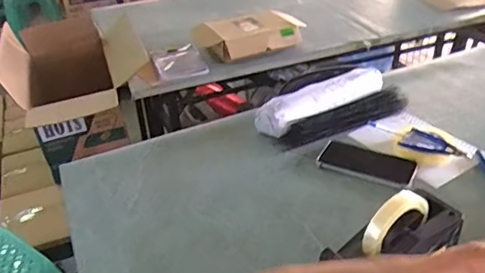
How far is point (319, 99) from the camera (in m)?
0.97
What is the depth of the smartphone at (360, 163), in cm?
85.5
